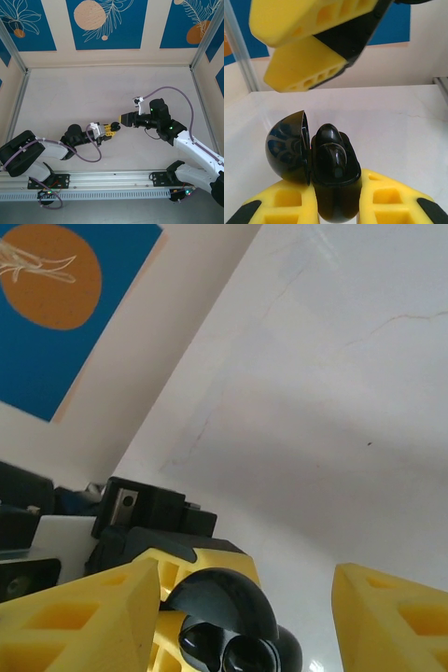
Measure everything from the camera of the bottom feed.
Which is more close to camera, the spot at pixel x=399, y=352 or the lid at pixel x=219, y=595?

The lid at pixel x=219, y=595

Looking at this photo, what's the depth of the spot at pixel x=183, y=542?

Roughly 0.167 m

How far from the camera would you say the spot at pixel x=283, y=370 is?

Roughly 0.458 m

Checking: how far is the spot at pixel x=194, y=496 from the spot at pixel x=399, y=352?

Roughly 0.299 m

